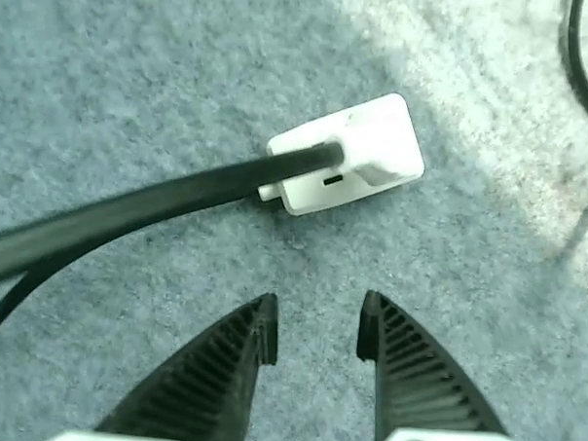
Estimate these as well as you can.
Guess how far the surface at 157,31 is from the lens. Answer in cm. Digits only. 15.8
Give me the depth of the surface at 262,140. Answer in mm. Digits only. 164
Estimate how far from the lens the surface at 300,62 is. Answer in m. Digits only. 0.163
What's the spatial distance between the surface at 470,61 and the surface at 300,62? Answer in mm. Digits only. 66
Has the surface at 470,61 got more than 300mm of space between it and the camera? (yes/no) No
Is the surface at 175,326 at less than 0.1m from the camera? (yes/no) No
